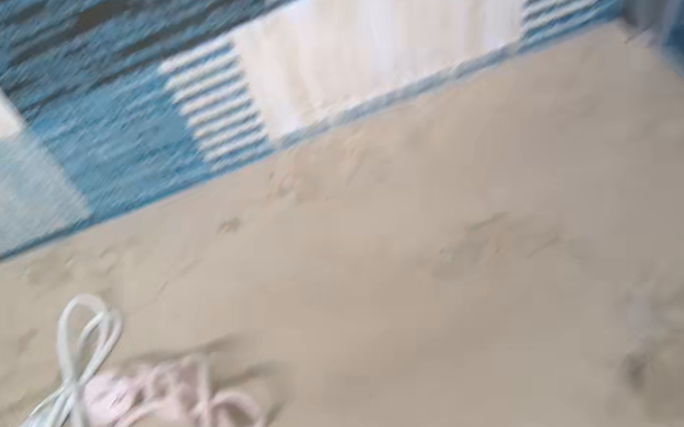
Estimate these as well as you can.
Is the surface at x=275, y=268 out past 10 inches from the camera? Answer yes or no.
Yes
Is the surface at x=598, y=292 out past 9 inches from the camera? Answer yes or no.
Yes
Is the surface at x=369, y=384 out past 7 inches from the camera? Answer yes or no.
Yes
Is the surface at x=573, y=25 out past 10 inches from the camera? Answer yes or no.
Yes
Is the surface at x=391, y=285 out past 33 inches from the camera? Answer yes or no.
No
